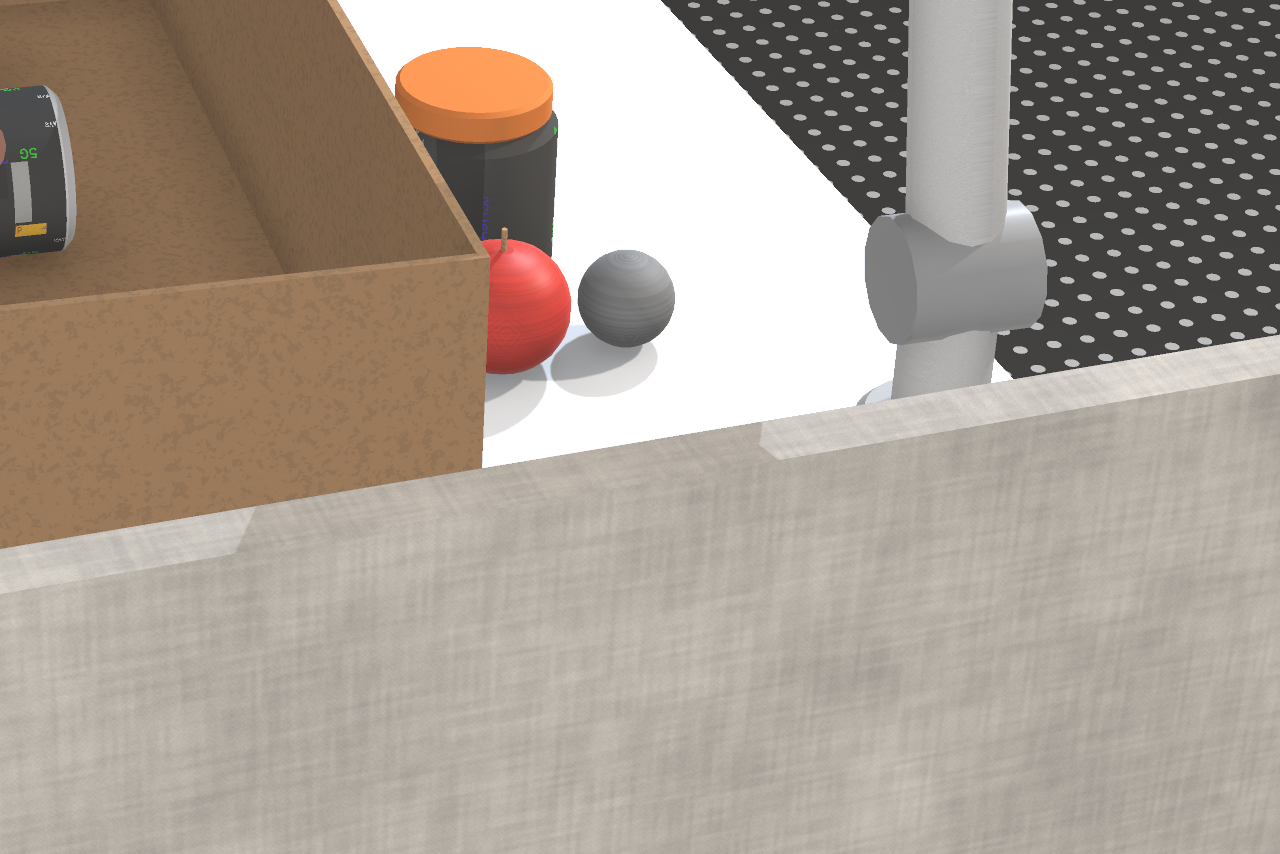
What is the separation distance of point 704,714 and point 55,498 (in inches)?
13.45

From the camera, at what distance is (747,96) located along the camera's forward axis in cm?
176.8

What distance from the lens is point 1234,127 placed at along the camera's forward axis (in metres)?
3.814

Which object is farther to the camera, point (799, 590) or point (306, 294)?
point (306, 294)

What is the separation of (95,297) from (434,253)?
151 millimetres

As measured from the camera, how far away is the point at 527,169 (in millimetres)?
1540

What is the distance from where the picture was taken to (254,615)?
92.7 cm

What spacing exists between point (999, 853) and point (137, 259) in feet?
2.096

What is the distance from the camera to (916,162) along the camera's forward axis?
1388 mm

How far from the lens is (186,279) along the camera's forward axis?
5.159ft

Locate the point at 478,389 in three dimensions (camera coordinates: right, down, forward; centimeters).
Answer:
(-5.9, -1.4, 129.0)

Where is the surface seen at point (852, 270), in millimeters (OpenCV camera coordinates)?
(98, -72, 1621)

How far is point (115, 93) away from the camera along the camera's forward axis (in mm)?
1724

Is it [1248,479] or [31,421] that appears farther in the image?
[31,421]

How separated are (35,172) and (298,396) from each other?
0.321 metres

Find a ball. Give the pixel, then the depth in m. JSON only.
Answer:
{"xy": [626, 298], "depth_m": 1.522}

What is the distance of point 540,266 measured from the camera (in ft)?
4.926

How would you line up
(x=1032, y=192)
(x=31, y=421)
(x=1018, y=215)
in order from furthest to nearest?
1. (x=1032, y=192)
2. (x=1018, y=215)
3. (x=31, y=421)
